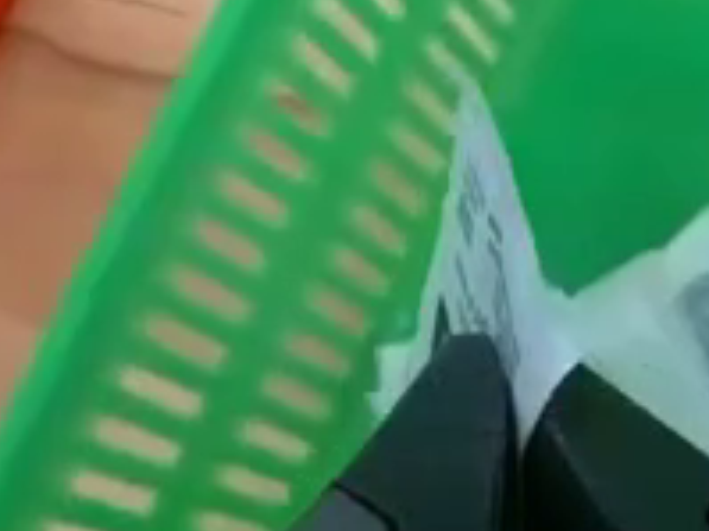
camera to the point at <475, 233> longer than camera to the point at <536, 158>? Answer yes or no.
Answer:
No
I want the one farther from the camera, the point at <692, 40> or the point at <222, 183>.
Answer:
point at <692, 40>
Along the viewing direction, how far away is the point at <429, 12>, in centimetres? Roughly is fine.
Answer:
17
